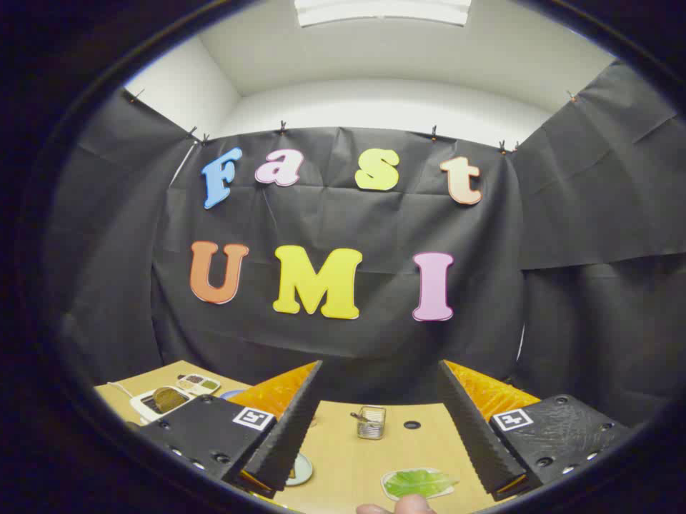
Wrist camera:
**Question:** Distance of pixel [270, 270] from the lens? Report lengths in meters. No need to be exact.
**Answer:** Roughly 0.95 meters

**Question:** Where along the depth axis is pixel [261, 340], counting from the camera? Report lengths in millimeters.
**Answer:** Roughly 891 millimeters

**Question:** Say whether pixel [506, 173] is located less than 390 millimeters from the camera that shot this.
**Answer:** No

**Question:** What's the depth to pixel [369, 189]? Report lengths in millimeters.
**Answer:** Roughly 952 millimeters

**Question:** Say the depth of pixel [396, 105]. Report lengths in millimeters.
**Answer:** Roughly 1021 millimeters

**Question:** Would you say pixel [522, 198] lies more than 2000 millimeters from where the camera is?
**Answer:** No

